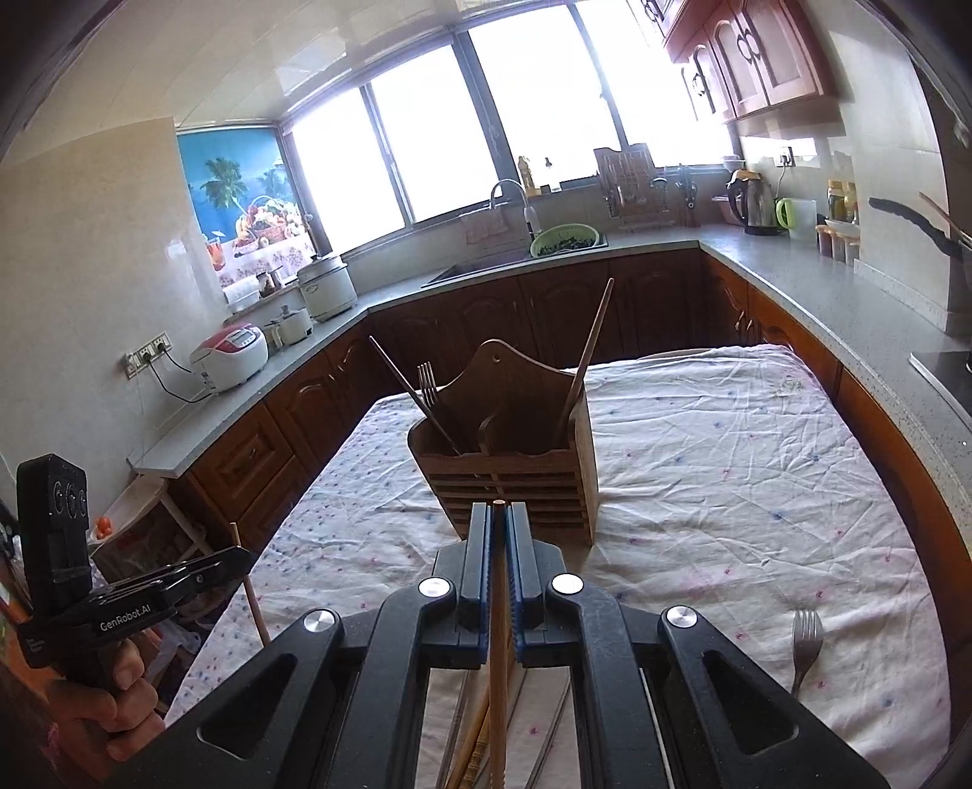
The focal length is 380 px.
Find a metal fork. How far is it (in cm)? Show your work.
Location: (426, 379)
Endpoints: (422, 363), (433, 408)
Apparent size = √((433 - 422)² + (408 - 363)²) = 46 px
True size ≈ 4.4 cm
Depth = focal length · true size / apparent size = 380 · 4.4 / 46 = 36.3 cm
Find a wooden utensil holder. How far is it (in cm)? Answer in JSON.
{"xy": [511, 396], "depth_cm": 33.3}
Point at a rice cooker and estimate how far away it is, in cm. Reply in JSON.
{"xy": [234, 354], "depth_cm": 110.1}
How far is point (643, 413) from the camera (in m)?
0.476
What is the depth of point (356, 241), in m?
2.207
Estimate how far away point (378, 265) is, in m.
2.118
